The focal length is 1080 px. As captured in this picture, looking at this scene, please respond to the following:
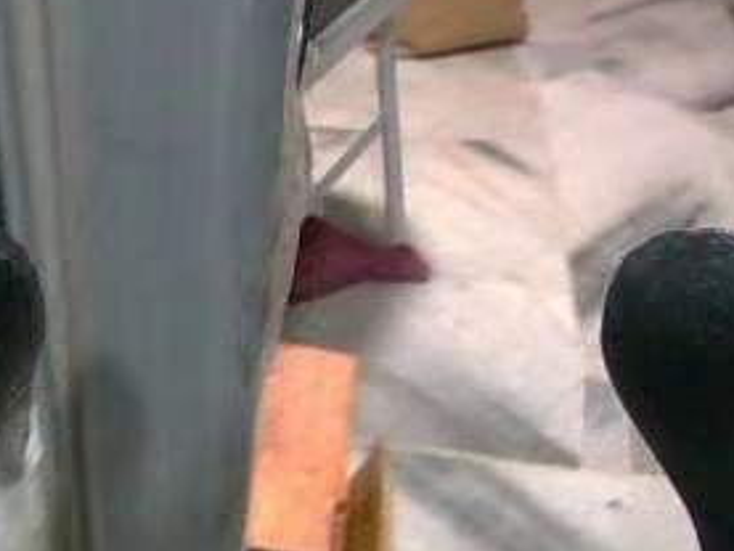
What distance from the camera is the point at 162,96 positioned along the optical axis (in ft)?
0.502

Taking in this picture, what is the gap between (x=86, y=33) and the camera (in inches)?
5.61

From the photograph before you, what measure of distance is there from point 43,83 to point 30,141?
11mm

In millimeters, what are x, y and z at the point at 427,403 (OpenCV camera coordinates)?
(59, 129, 1125)

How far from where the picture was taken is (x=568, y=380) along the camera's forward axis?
3.875 ft

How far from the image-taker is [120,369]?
193mm

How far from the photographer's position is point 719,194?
1492 millimetres

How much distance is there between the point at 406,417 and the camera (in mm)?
1109

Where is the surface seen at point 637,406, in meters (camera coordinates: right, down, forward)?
(0.024, 0.012, 0.101)

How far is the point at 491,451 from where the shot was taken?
1.095m

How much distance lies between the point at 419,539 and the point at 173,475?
2.687 feet

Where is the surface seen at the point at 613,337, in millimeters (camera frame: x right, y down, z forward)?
(23, 6, 104)

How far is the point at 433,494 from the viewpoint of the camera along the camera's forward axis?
3.435ft

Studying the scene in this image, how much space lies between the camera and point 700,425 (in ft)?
0.298
